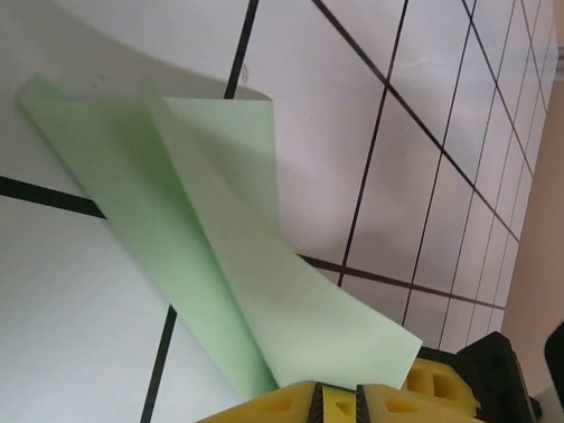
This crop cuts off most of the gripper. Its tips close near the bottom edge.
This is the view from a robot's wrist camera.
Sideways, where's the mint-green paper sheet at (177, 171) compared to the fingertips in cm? left 4.7
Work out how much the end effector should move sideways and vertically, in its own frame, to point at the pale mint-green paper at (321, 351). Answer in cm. left 0.6; down 2.5
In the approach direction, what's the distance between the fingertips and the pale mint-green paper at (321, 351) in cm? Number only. 4.6
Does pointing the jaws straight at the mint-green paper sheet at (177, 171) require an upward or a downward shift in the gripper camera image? up
